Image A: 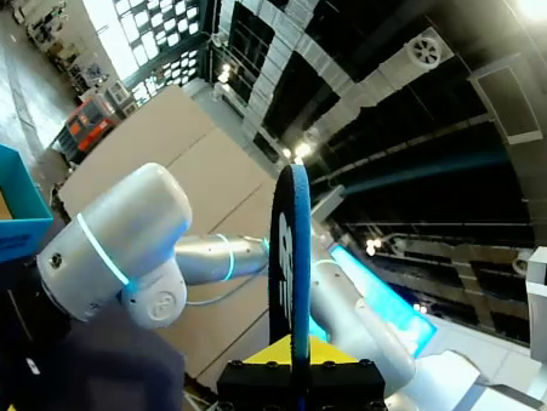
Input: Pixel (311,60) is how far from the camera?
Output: It's roughly 5.04 metres from the lens.
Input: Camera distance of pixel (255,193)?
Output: About 2.22 metres.
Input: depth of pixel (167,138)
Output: About 2.30 metres from the camera.
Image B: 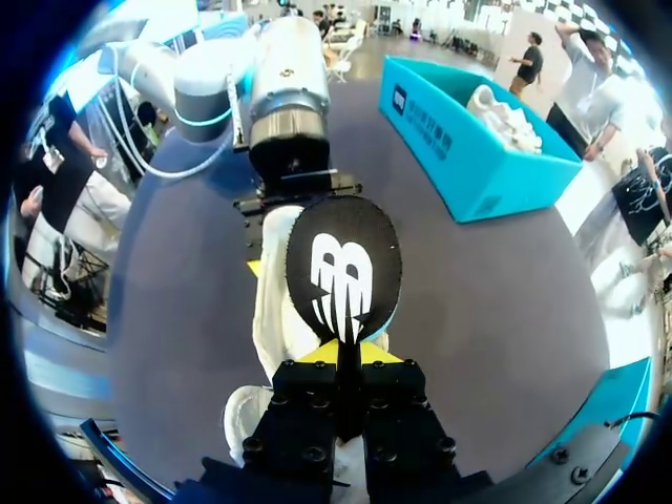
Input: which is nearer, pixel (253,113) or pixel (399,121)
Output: Pretty sure it's pixel (253,113).
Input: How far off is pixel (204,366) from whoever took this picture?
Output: About 0.20 metres.
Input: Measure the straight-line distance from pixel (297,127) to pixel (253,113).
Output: It comes to 0.11 metres.
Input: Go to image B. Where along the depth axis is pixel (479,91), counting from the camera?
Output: Roughly 0.34 metres.
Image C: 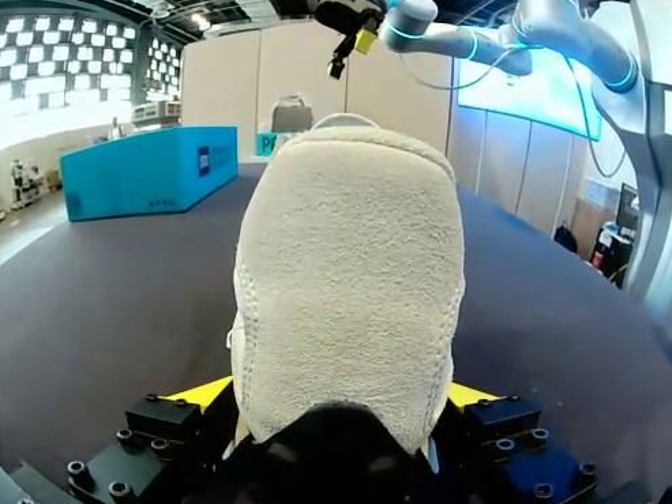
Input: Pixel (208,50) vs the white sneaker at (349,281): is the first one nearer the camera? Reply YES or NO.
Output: NO.
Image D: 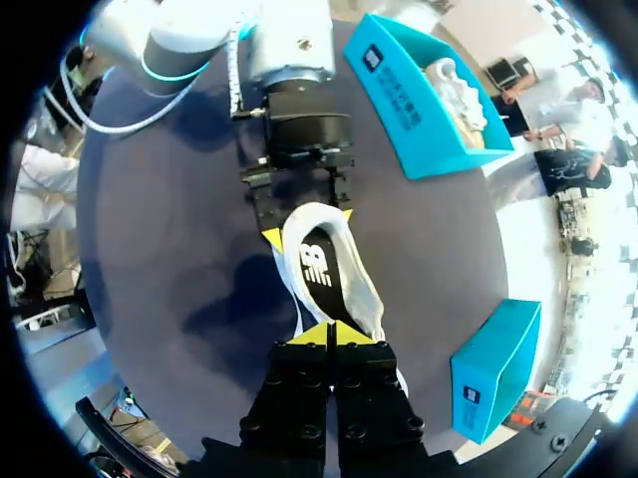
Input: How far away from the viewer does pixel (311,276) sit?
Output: Looks like 0.26 metres.
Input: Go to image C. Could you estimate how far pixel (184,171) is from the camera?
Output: About 0.41 metres from the camera.
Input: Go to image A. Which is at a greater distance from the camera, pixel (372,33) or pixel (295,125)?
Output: Pixel (295,125), I'd say.
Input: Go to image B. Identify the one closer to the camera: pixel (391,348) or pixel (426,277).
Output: Pixel (391,348) sits closer.
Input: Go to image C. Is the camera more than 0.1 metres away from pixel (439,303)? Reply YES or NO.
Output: NO.
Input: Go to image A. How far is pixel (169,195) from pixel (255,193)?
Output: Approximately 1.96 metres.
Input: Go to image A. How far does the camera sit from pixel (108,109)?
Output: Roughly 3.23 metres.
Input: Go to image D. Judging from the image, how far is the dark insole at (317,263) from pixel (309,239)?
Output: That's roughly 0.03 metres.
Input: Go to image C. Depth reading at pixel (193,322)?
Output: I'd say 0.18 metres.
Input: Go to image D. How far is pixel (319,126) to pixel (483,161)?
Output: Best guess: 0.43 metres.
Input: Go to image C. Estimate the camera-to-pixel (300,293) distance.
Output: Close to 0.06 metres.
